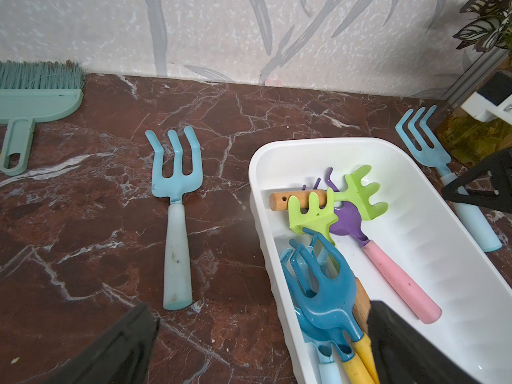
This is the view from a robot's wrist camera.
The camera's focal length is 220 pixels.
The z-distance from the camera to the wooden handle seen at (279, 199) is 27.2 cm.
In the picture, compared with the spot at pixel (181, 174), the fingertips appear lower.
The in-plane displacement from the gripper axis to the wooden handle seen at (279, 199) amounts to 2.4 cm to the right and 4.6 cm down.
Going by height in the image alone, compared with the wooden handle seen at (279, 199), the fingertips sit lower.
